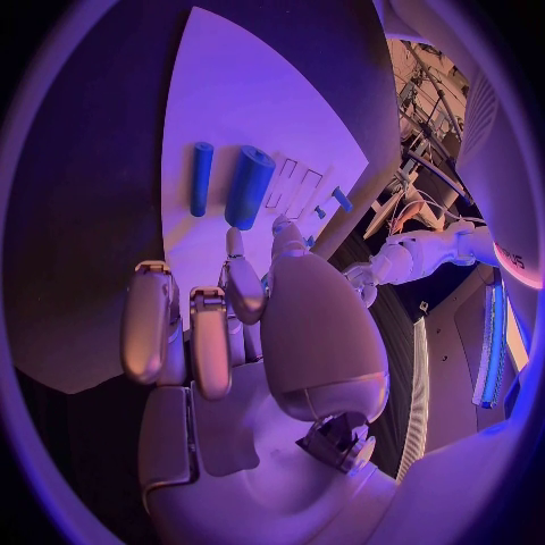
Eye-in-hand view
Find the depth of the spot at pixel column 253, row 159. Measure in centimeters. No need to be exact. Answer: Approximately 10 cm.
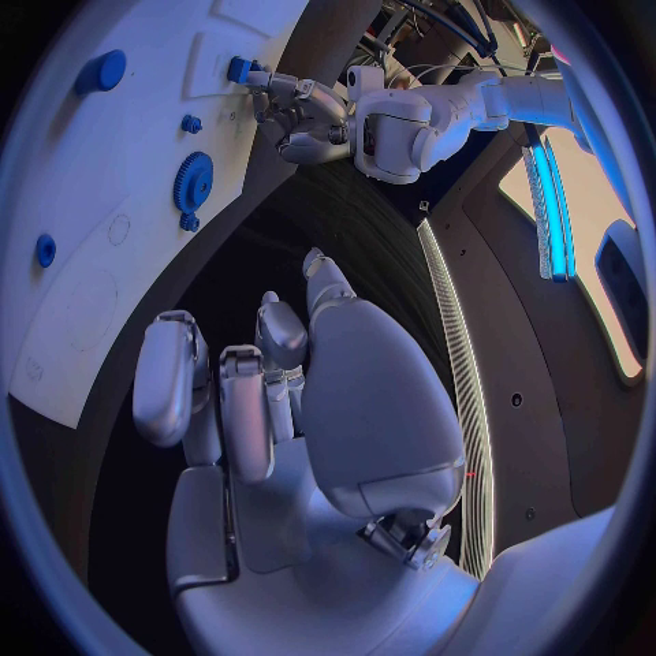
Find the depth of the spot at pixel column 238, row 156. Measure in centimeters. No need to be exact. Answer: Approximately 23 cm.
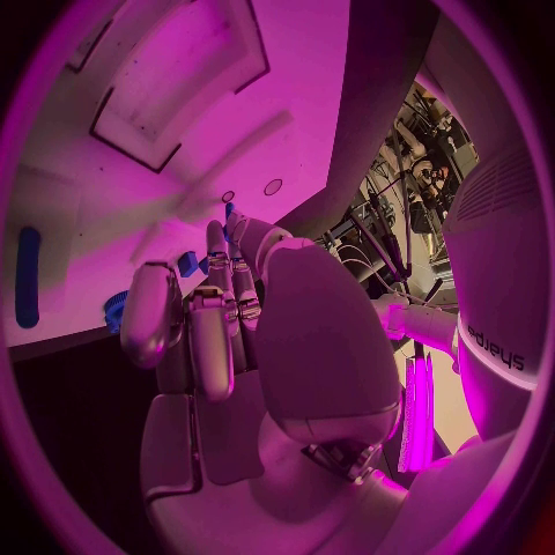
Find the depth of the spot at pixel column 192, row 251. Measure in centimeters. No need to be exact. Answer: Approximately 17 cm.
